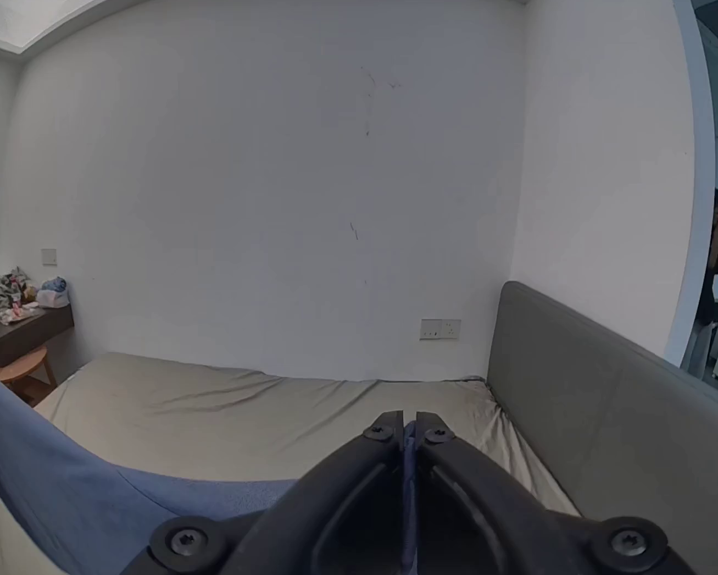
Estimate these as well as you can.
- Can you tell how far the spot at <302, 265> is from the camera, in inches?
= 49.8
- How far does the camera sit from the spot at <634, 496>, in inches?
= 15.2
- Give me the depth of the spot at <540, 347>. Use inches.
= 35.1
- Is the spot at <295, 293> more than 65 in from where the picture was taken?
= no
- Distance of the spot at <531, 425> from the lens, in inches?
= 35.3
